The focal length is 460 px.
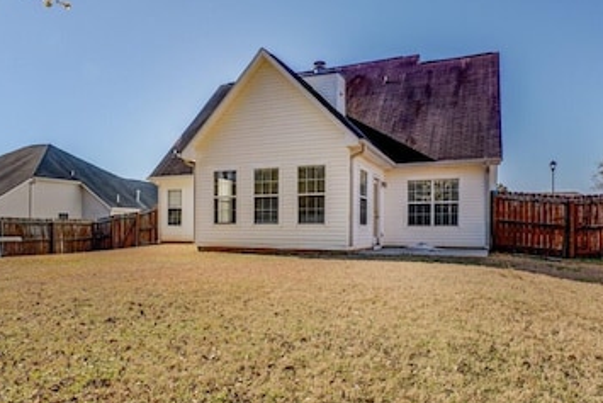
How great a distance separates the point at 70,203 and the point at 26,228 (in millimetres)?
12338

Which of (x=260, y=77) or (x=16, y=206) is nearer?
(x=260, y=77)

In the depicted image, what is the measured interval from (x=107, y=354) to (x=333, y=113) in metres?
9.81

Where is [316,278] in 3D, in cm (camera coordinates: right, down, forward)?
(25, 136, 806)

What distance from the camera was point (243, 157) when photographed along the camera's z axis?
44.6ft

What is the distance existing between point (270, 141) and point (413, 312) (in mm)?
8682

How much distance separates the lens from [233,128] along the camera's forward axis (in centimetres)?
1372

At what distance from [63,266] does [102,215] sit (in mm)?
19415

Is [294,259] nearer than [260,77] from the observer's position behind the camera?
Yes

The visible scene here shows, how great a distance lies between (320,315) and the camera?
5.36 metres

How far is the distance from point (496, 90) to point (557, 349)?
46.5ft

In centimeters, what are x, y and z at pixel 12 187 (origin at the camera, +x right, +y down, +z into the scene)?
(-1550, -72, 2363)

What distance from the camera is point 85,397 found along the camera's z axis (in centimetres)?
328

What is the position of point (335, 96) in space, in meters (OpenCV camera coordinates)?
(1.11, -3.58, 15.82)

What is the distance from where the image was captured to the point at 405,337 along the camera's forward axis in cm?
458

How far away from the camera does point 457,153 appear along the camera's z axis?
49.8 feet

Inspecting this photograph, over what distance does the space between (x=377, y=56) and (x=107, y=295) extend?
17076 millimetres

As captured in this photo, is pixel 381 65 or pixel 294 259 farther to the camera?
pixel 381 65

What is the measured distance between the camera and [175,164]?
19876 millimetres

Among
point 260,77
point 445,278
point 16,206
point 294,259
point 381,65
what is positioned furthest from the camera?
point 16,206

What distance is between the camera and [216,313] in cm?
538

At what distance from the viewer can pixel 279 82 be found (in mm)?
13240

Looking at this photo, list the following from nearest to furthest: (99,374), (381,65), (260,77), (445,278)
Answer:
(99,374) < (445,278) < (260,77) < (381,65)
